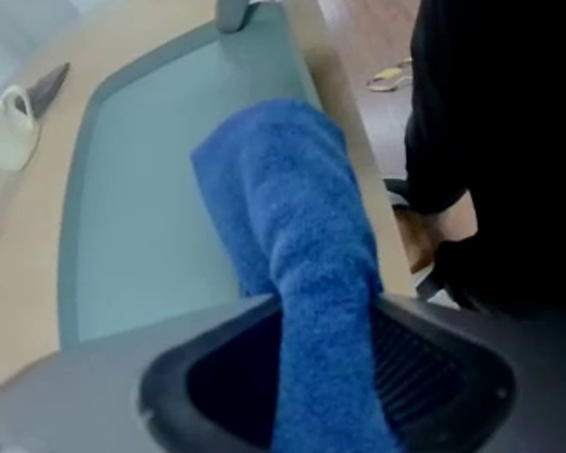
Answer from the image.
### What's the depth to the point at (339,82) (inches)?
6.2in

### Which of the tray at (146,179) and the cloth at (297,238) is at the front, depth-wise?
The cloth

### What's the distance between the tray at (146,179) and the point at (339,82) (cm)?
16.3cm

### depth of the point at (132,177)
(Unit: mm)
199mm

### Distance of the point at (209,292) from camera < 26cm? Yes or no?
Yes

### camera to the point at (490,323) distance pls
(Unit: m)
0.068m

